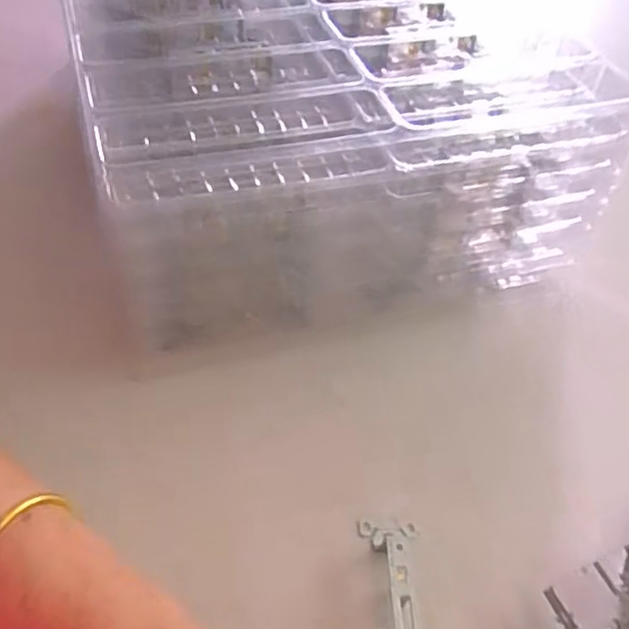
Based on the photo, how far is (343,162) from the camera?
0.391 m

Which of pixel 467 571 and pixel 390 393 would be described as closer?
pixel 467 571

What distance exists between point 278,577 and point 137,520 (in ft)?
0.292

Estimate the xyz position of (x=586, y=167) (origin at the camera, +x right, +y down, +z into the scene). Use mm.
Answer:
(178, -97, 435)

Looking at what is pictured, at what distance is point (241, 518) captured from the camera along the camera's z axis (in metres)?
0.388

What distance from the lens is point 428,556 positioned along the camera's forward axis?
371 mm

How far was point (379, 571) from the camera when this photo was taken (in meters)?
0.366

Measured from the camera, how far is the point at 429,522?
15.04 inches

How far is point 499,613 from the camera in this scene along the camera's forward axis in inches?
14.07

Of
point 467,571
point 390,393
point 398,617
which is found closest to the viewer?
point 398,617

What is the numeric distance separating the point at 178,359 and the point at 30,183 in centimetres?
21.7

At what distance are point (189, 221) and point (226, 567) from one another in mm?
197

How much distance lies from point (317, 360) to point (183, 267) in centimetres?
11.5

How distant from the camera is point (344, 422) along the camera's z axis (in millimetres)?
423

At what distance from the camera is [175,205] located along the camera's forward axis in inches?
14.06

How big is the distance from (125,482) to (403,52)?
35.0cm

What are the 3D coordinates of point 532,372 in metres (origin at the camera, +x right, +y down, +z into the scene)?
(0.149, 0.040, 0.455)

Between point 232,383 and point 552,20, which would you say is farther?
point 552,20

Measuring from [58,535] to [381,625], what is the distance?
171 mm

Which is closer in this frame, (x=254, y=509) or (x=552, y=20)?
(x=254, y=509)

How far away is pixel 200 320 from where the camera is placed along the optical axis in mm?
433

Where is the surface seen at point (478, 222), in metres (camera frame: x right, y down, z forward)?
(0.113, -0.064, 0.455)

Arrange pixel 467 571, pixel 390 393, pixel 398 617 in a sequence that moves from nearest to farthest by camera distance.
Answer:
pixel 398 617, pixel 467 571, pixel 390 393
